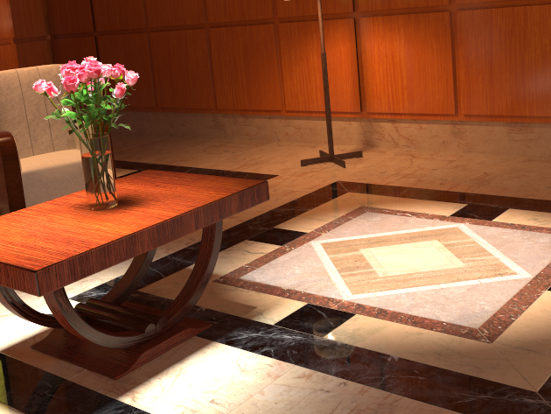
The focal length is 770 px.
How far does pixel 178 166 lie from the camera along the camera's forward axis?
6236mm

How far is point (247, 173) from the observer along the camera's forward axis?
5780mm

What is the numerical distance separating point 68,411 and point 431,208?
2.56 m

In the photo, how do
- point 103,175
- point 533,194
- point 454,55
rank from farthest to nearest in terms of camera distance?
point 454,55 > point 533,194 > point 103,175

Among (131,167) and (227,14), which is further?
(227,14)

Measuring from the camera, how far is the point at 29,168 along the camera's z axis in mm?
4852

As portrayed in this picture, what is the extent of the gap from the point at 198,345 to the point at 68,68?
117cm

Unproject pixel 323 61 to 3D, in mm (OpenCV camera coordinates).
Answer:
(354, -1073, 5690)

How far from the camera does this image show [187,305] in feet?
10.3

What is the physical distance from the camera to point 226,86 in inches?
277

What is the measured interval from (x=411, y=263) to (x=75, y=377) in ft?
5.37

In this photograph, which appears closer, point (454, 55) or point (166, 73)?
point (454, 55)

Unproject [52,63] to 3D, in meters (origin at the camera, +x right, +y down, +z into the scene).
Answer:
(-2.51, -1.61, 8.51)

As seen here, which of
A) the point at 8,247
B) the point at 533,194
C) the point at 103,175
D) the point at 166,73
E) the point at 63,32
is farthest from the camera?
the point at 63,32

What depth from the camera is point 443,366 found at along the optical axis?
8.99 feet

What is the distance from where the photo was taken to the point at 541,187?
4749 mm

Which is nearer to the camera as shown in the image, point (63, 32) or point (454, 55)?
point (454, 55)

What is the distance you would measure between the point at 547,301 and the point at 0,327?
2268 millimetres

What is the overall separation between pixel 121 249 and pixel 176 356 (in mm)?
548

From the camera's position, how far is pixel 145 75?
25.1ft

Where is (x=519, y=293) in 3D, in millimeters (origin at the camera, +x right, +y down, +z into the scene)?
(989, 345, 3274)

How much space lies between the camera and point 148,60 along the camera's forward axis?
7.57 meters

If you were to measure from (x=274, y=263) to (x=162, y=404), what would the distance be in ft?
4.40
